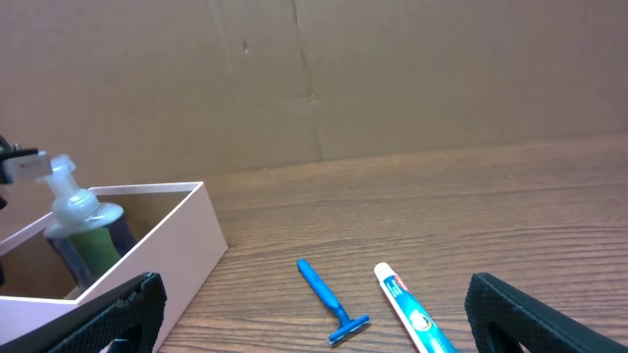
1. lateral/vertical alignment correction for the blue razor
3.4 cm right, 16.8 cm down
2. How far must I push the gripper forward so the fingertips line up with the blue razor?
13.0 cm
